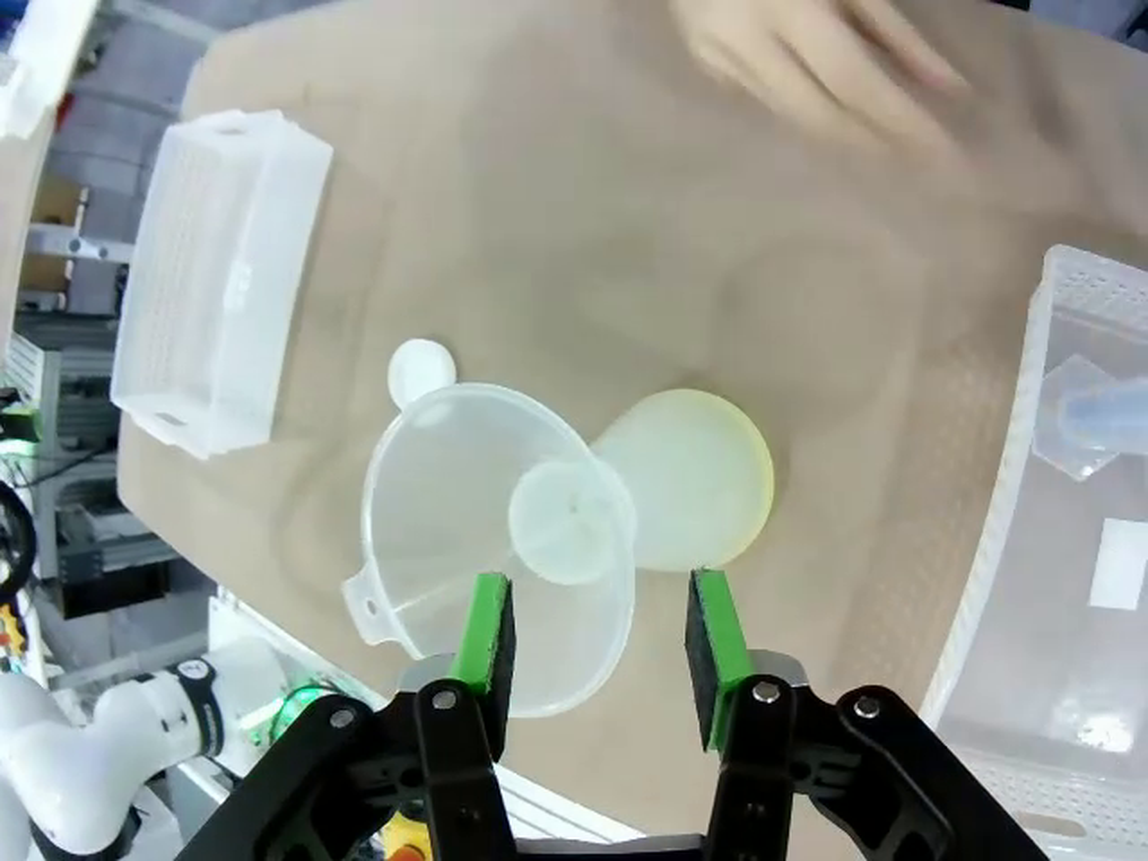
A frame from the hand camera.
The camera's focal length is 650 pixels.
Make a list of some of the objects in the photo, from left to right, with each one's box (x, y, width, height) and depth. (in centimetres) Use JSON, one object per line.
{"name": "white plastic basket", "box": [111, 111, 221, 348], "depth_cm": 56.4}
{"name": "white round cap", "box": [387, 339, 70, 72], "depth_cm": 45.7}
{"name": "translucent plastic container", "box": [922, 248, 226, 611], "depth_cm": 28.9}

